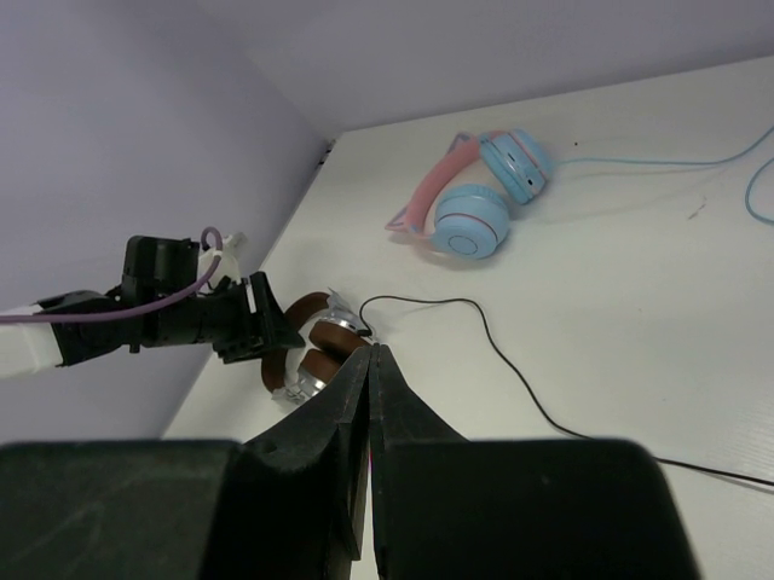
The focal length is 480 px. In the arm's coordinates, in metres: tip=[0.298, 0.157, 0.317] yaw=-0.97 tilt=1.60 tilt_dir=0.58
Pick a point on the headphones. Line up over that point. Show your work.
Headphones: pixel (472, 220)
Where the gripper would land: (625, 551)
Offset right in the picture ≈ -0.034 m
Offset up in the picture ≈ 0.297 m
Picture right, in the arm's axes = (cos(yaw), sin(yaw)) = (cos(-0.97), sin(-0.97)) = (0.565, -0.825)
Picture up, in the arm's axes = (-sin(yaw), cos(yaw)) = (0.825, 0.565)
Move = offset right × picture right + offset up × picture up = -0.034 × (0.565, -0.825) + 0.297 × (0.825, 0.565) = (0.226, 0.196) m
Target = tip + move = (0.298, 0.157) + (0.226, 0.196) = (0.524, 0.353) m
Length of the move = √(0.226² + 0.196²) = 0.299 m
Already lined up (within 0.02 m)? 0.299 ≥ 0.02, so no
